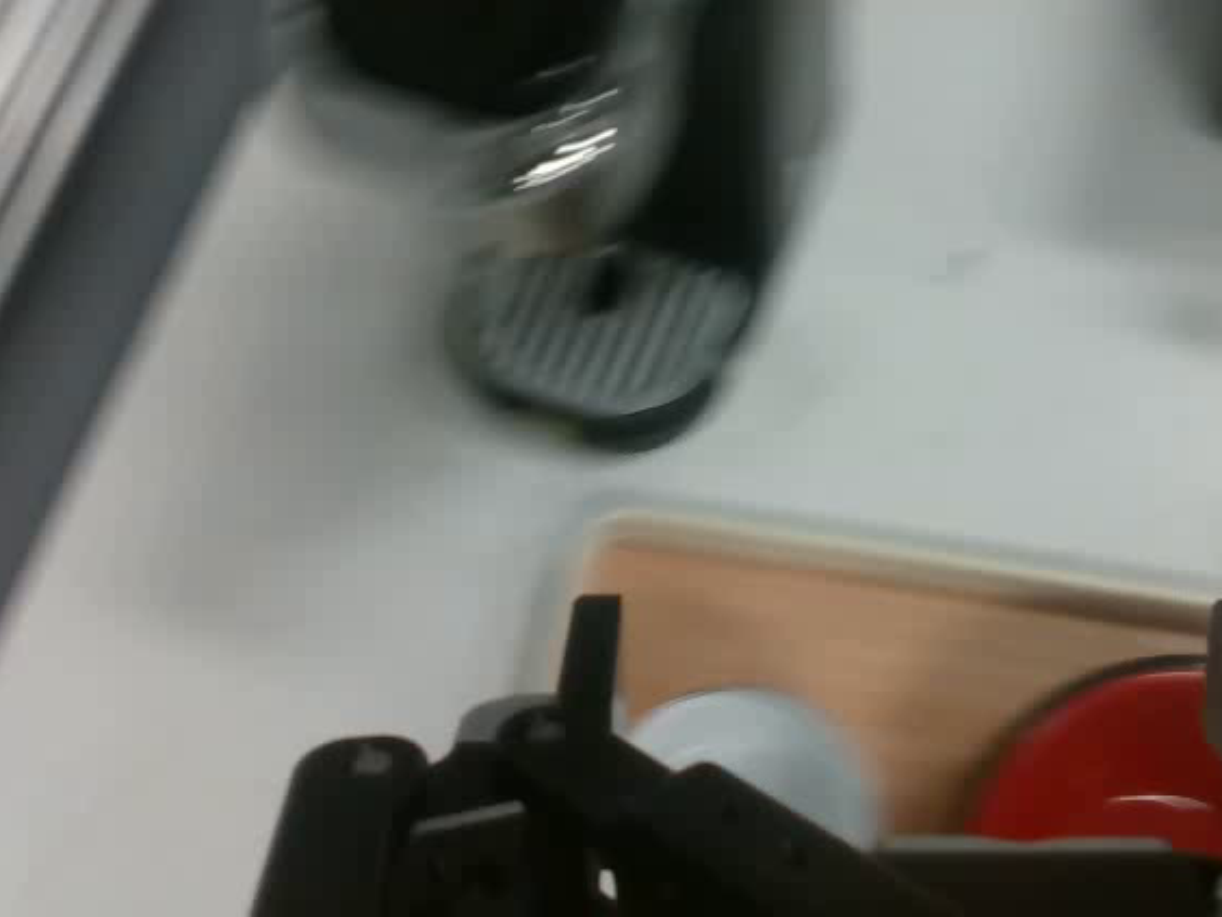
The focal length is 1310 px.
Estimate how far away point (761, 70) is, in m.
0.415
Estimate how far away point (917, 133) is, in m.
0.560
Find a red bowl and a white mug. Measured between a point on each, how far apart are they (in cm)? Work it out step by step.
Red bowl: pixel (1121, 777), depth ≈ 45.0 cm
White mug: pixel (742, 753), depth ≈ 45.4 cm
Difference across the image ≈ 12.9 cm
Depth difference = 45.4 − 45.0 = 0.4 cm
Total distance = √(difference across the image² + depth difference²) = √(12.9² + 0.4²) = 12.9 cm
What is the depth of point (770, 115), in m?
0.441
